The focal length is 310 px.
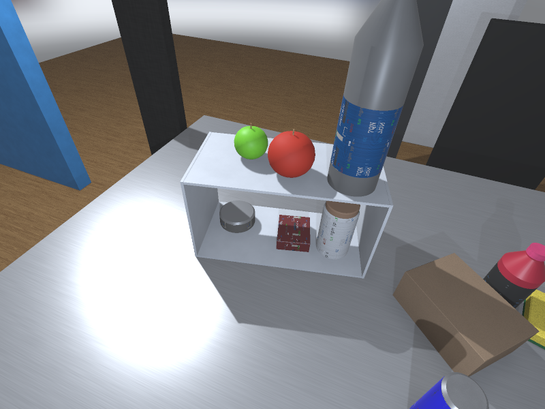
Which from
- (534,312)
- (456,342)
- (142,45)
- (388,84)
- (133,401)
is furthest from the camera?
(142,45)

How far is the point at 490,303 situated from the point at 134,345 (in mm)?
614

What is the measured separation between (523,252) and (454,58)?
2155 millimetres

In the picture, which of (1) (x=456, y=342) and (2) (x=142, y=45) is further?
(2) (x=142, y=45)

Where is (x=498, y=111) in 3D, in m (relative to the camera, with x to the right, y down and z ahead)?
(1.136, -0.468, 1.542)

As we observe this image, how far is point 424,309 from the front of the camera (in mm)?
545

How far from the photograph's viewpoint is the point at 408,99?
186.5 cm

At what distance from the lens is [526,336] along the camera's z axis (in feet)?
1.584

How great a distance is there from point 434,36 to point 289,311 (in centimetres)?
172.4

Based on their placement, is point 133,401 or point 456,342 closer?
point 133,401

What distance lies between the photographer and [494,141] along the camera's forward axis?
163.2cm

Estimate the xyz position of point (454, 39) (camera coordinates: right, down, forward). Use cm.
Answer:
(125.1, -113.0, 210.6)

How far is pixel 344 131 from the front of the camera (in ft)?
1.535

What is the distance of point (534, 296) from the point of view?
23.62 inches

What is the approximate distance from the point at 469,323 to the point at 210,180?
0.489 metres

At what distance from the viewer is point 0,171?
2.130 meters

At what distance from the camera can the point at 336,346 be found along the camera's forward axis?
0.539 meters
